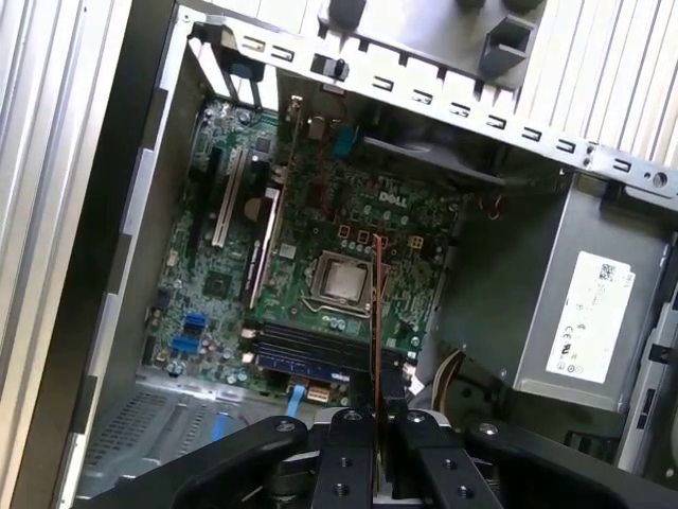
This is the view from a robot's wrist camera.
(1) How far from the camera would you say the motherboard near (318, 227) is, in inches?
Solution: 14.9 inches
(2) How distant is the spot at (504, 305) from the spot at (57, 214), in inches?
Solution: 14.8 inches
(3) Point to the processor socket, then give the depth in inches.
Solution: (344, 281), 15.0 inches
(4) Figure out whether the spot at (350, 104) or the spot at (193, 140) is nearer the camera.
Solution: The spot at (350, 104)
